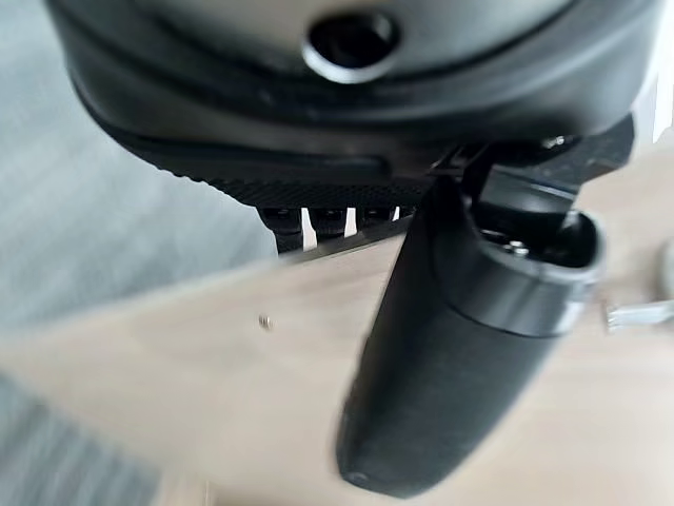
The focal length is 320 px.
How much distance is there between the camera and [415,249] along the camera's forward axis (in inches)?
2.46

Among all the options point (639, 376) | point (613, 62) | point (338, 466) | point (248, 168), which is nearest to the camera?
point (613, 62)

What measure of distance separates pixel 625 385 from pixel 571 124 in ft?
0.521

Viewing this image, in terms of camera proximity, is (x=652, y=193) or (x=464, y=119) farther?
(x=652, y=193)

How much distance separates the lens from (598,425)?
6.84 inches

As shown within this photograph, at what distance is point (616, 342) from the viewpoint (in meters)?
0.134

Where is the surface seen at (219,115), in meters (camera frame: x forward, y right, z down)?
(0.055, -0.023, -0.026)

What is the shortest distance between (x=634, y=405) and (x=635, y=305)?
2.65 inches

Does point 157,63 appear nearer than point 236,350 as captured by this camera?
Yes

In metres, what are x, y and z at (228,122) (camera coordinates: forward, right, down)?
(0.056, -0.022, -0.025)

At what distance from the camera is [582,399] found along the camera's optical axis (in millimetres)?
158

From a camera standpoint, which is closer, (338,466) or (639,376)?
(338,466)

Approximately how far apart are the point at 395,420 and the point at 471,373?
25 millimetres

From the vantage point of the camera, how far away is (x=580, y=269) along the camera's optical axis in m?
0.056

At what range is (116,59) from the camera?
0.046 meters

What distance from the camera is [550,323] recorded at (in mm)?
58

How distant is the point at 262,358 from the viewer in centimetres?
17.7

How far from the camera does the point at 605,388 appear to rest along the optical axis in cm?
15.2

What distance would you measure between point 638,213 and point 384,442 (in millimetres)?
120

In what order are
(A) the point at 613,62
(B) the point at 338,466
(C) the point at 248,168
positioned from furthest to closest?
(B) the point at 338,466 → (C) the point at 248,168 → (A) the point at 613,62

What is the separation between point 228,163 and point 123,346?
0.578 ft

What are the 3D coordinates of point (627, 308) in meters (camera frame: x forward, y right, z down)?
(0.132, 0.113, 0.018)

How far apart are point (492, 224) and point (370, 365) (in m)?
0.044
